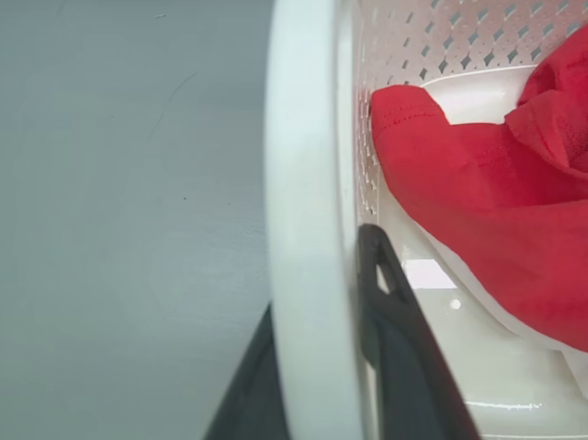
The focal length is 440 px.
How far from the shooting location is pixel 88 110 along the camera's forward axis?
0.255 meters

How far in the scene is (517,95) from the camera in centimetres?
18.5

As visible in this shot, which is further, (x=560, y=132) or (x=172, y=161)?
(x=172, y=161)

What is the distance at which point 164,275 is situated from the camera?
0.243 metres

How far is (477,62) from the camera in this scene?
18.4 cm

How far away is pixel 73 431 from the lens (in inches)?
9.42

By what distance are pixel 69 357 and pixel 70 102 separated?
0.140 m

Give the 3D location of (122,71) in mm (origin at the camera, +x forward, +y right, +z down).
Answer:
(255, -96, -84)

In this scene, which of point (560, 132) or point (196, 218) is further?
point (196, 218)

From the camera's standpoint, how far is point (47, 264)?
0.815 ft

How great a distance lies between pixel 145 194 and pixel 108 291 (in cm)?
5.6

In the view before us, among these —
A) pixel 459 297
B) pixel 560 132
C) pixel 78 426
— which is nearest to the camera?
pixel 560 132

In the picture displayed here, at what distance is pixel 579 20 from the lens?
6.51 inches

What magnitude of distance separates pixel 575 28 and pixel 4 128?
29.3 cm

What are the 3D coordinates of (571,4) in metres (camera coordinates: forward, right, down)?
(0.159, 0.109, -0.086)

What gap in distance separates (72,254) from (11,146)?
7.1 cm

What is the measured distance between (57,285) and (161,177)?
0.265 ft

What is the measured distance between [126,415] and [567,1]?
285mm

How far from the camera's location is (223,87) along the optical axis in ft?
0.818

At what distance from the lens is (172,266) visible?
0.799 ft

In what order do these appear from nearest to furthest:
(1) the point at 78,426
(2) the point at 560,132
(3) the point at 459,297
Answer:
1. (2) the point at 560,132
2. (3) the point at 459,297
3. (1) the point at 78,426

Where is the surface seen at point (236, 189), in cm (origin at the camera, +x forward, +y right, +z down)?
(24.4, -3.0, -1.7)

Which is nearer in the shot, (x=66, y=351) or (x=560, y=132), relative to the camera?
(x=560, y=132)
